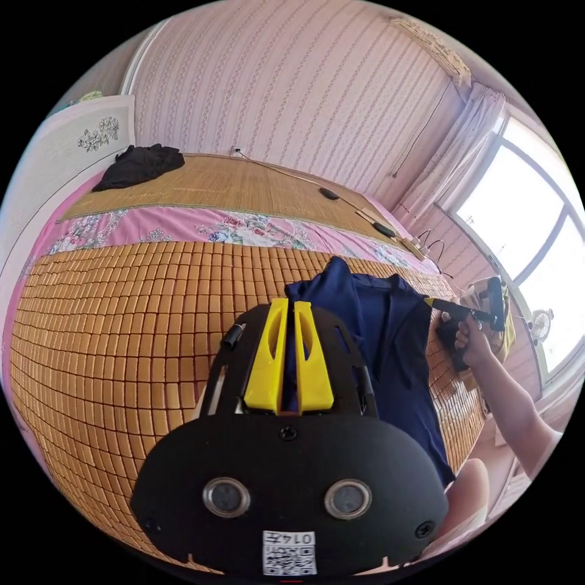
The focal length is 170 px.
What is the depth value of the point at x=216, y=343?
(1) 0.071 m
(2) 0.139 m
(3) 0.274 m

3

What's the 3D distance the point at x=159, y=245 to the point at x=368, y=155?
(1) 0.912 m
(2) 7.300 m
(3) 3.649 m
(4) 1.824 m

4

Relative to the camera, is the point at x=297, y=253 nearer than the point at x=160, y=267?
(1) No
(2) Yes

1

